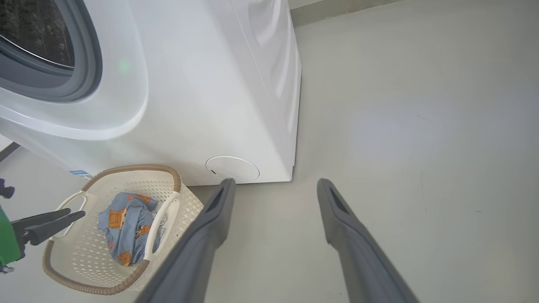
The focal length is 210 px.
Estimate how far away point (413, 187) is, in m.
0.372
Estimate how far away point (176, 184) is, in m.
0.368
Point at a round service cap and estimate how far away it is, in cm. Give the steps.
Position in the image: (232, 169)
Endpoints: (206, 162), (259, 176)
Size in the image = √((259 − 206)² + (176 − 162)²) = 55 px
Real size ≈ 10.8 cm
Depth = focal length × real size ÷ size in the image = 210 × 10.8 ÷ 55 = 41.2 cm
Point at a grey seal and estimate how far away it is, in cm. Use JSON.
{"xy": [90, 54], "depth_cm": 25.2}
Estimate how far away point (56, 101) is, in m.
0.333
